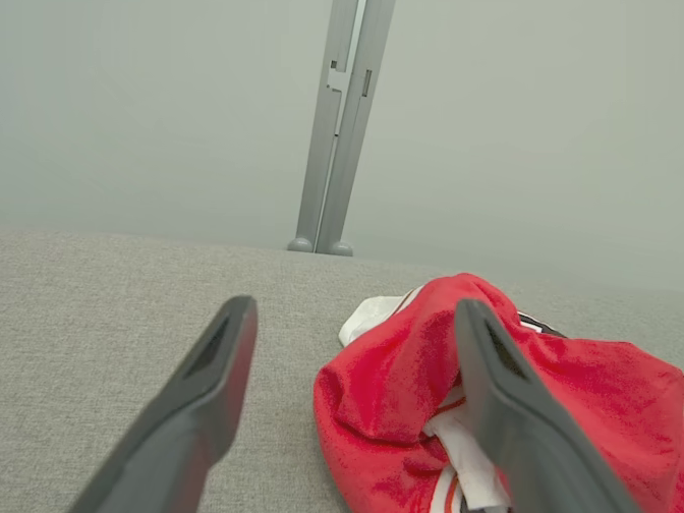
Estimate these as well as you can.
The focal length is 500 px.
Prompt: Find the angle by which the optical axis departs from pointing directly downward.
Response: approximately 63 degrees

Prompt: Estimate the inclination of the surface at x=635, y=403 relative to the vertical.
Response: approximately 40 degrees

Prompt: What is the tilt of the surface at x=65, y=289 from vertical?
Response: approximately 90 degrees

